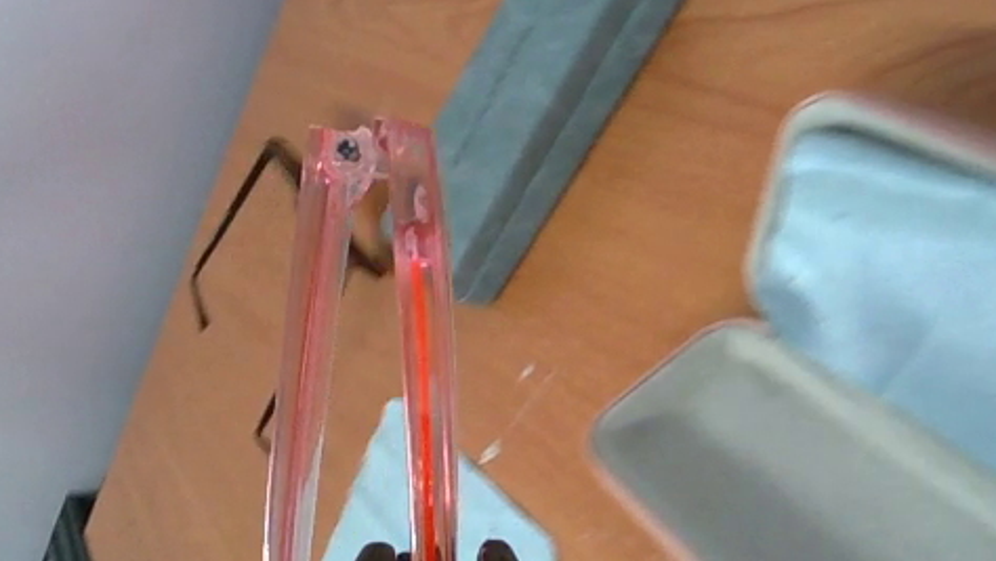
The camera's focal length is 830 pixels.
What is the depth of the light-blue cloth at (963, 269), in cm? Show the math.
Physical span: about 6.1 cm
Edges: (915, 418), (992, 180)
Span in pixels = sqrt((992 - 915)^2 + (418 - 180)^2) = 250 px
Distance from the camera = focal length * physical span / span in pixels = 830 * 6.1 / 250 = 20.3 cm
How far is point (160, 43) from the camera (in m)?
0.697
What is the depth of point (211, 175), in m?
0.755
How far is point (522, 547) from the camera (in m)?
0.322
